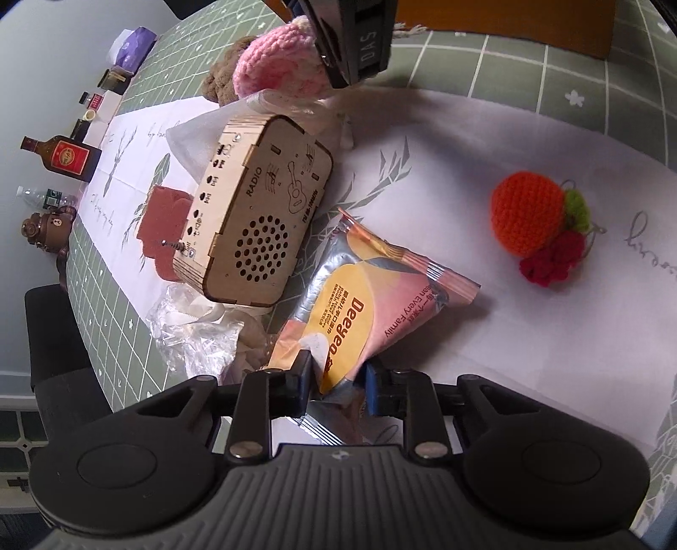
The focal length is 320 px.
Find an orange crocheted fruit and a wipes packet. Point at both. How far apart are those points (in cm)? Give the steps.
Orange crocheted fruit: pixel (527, 203), depth ≈ 12.0 cm
Wipes packet: pixel (372, 291), depth ≈ 13.8 cm
Difference across the image ≈ 8.0 cm
Depth difference = 13.8 − 12.0 = 1.8 cm
Distance = √(difference across the image² + depth difference²) = √(8.0² + 1.8²) = 8.2 cm
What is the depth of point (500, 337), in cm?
14.9
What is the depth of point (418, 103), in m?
0.19
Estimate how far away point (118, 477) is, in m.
0.04
